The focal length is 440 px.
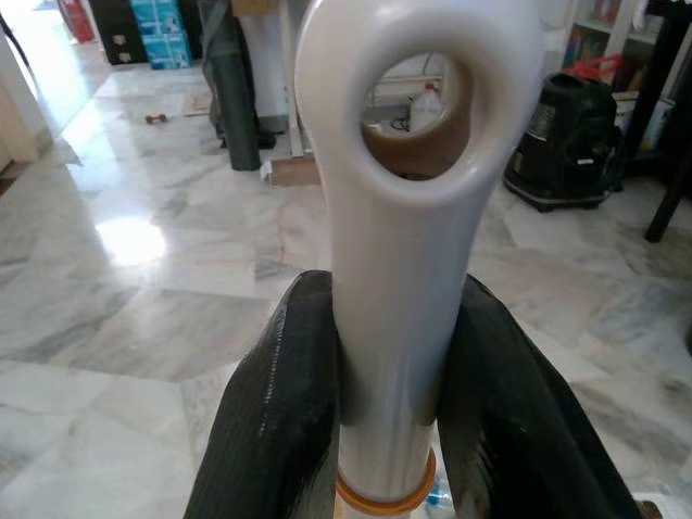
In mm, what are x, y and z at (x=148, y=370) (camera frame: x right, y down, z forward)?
(-456, 257, 1028)

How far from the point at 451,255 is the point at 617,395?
3.537ft

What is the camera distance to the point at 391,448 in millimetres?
85

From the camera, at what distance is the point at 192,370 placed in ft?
3.36

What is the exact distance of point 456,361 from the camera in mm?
72

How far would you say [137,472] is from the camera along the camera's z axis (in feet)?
2.78

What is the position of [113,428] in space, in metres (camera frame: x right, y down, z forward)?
(-0.479, 0.348, 0.918)

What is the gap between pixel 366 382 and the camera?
7.4 centimetres

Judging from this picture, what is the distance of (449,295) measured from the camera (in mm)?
65

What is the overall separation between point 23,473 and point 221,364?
406mm

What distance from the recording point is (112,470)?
2.797ft

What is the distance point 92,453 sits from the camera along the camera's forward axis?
2.885 ft

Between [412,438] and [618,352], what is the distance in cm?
114.7

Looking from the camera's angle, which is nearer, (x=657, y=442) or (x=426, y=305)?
(x=426, y=305)

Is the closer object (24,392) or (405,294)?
(405,294)

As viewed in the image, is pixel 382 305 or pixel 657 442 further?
pixel 657 442

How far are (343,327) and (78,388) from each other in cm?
113.4

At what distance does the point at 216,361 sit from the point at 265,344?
3.419ft

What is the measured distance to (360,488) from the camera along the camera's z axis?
94mm

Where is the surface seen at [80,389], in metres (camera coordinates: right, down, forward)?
(-0.590, 0.289, 0.992)

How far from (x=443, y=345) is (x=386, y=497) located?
4.6 cm
